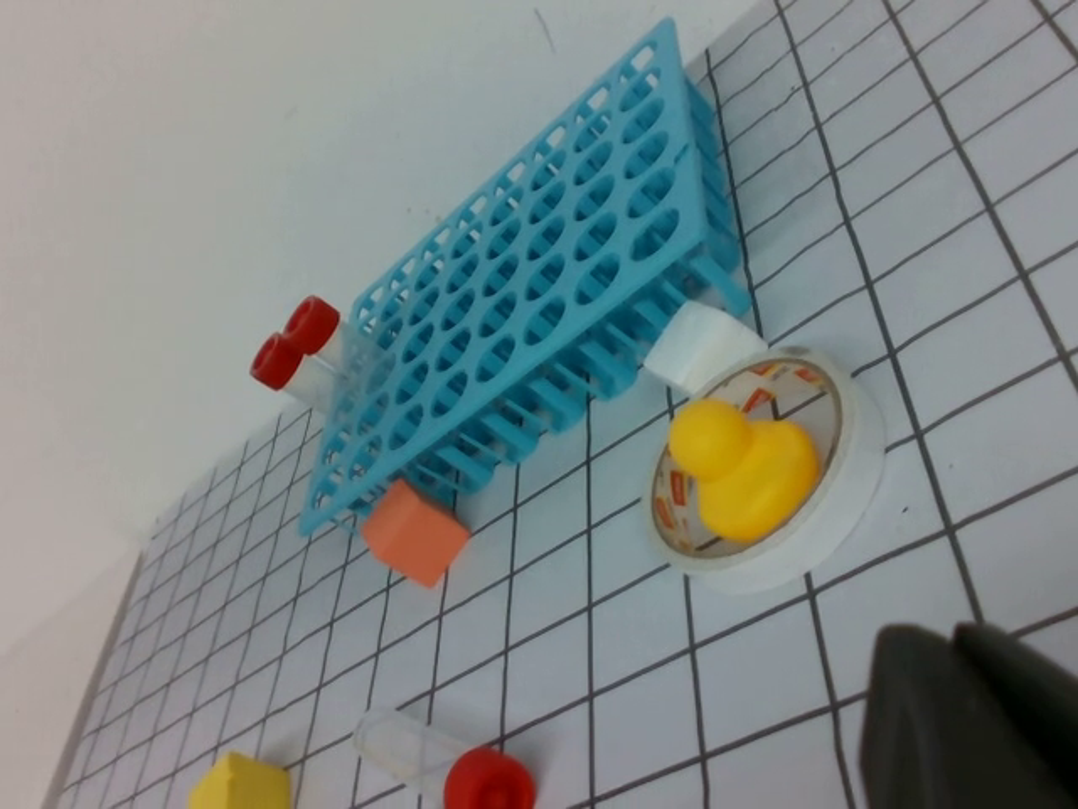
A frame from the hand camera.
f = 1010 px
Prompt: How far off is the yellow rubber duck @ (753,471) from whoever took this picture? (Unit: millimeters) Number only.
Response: 338

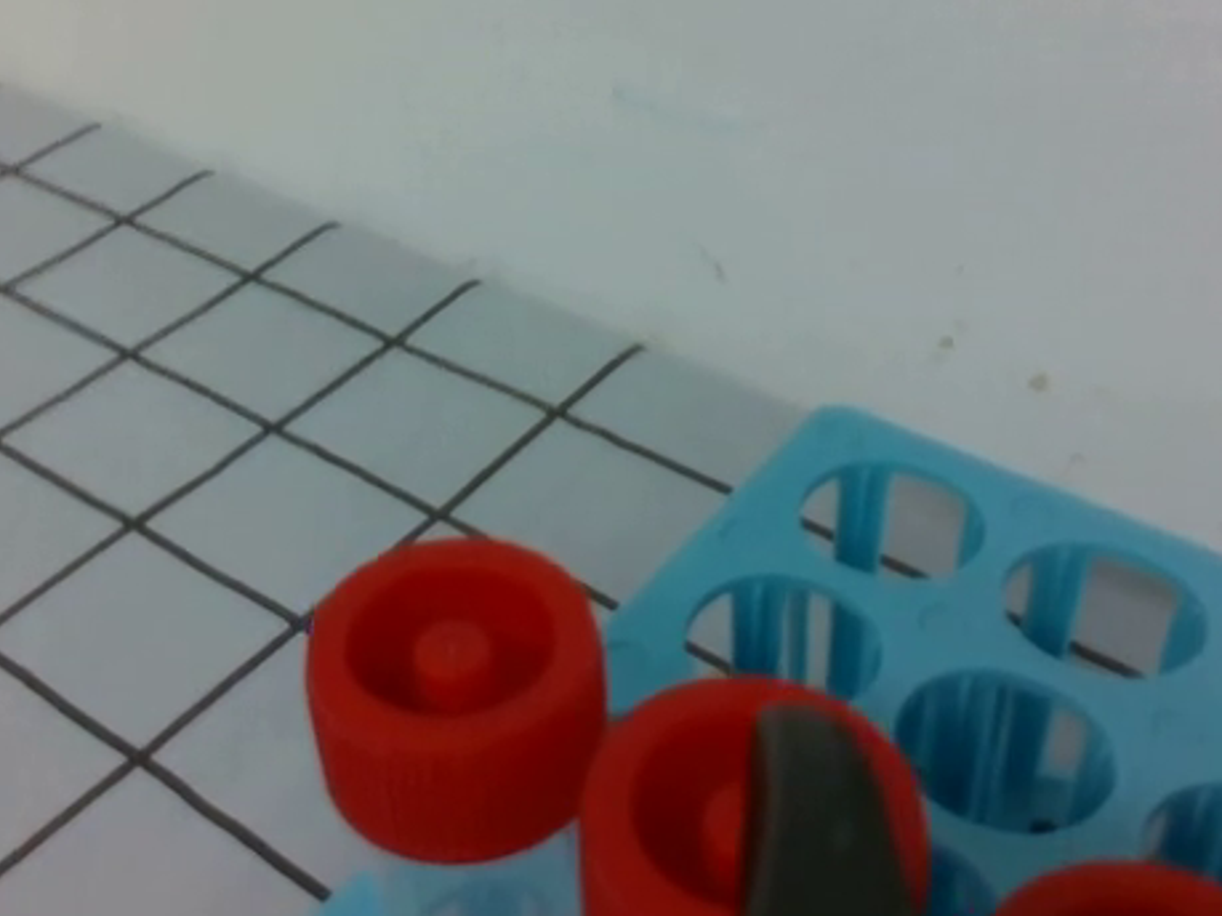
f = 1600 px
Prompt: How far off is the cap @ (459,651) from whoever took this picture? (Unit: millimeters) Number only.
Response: 157

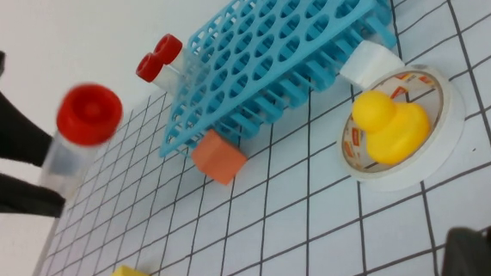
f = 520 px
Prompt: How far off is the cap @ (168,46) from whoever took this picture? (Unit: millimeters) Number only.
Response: 521

